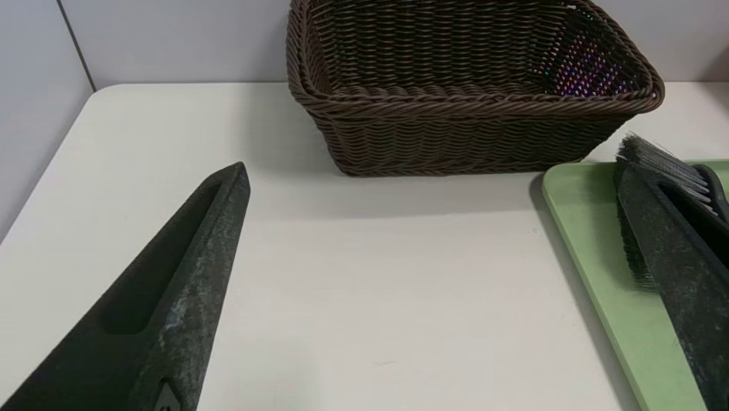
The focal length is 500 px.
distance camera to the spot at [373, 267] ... 14.6 in.
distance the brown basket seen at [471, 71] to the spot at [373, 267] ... 10.7 in.
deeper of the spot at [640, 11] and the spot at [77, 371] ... The spot at [640, 11].
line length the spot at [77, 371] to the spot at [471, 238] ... 13.6 in.
